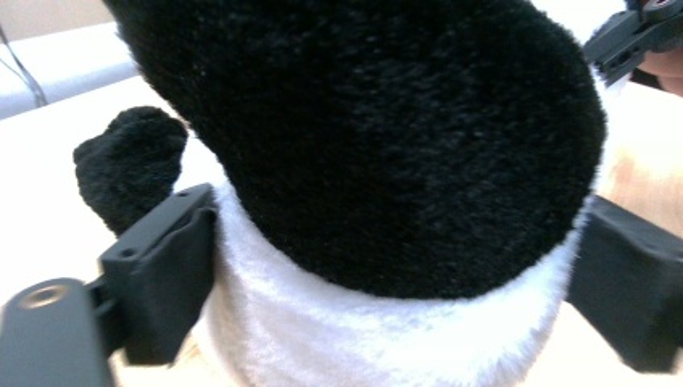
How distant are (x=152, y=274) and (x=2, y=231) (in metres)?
0.220

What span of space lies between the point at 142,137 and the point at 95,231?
13.6 cm

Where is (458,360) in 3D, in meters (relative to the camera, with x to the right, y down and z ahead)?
(0.022, 0.031, 0.064)

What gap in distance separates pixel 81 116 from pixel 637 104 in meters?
0.560

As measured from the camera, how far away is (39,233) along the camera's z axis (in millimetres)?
206

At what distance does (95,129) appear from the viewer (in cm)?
28.2

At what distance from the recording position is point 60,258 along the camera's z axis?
194mm

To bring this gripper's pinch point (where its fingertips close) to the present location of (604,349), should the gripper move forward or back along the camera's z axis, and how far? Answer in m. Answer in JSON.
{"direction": "forward", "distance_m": 0.069}

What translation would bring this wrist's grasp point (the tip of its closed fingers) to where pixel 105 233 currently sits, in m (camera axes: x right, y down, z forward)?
(-0.152, 0.022, 0.097)

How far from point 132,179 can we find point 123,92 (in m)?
0.279

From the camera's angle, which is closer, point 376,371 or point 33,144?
point 376,371

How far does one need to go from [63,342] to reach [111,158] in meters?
0.073

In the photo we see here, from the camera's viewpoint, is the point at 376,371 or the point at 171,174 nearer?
the point at 376,371

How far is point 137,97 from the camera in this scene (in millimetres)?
323

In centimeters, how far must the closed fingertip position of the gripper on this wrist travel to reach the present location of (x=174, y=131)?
7.0

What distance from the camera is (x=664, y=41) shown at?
144 mm

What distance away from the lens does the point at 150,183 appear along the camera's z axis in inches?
4.08

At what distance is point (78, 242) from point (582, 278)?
243 mm

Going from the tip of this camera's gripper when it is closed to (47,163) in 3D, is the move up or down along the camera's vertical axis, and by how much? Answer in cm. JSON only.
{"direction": "up", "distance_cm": 2.4}

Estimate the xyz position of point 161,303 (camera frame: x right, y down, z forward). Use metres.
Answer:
(-0.033, 0.020, 0.064)

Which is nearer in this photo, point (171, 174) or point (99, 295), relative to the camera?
point (99, 295)

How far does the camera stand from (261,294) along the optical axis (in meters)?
0.068

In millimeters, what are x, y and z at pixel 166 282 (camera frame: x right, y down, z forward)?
(-33, 17, 65)

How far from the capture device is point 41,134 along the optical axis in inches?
10.71

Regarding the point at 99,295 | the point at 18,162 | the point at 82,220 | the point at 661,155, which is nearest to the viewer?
the point at 99,295

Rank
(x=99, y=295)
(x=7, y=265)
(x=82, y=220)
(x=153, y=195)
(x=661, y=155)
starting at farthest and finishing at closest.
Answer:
(x=661, y=155), (x=82, y=220), (x=7, y=265), (x=153, y=195), (x=99, y=295)

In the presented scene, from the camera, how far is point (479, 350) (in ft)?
0.213
